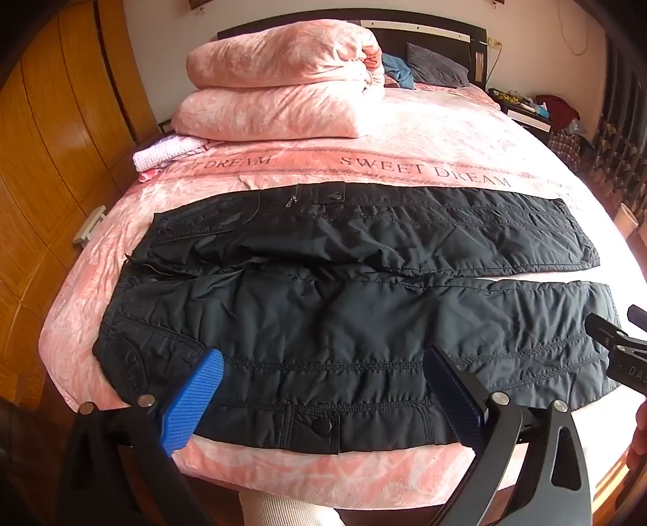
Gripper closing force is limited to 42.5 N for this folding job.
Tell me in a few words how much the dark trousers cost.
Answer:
Can't tell from the photo.
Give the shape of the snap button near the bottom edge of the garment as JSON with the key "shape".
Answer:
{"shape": "round"}
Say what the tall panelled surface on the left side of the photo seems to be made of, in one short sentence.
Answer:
It seems to be made of wood.
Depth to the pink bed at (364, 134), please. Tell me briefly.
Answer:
Somewhere near 587 millimeters.
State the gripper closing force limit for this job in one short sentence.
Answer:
The gripper closing force limit is 42.5 N.
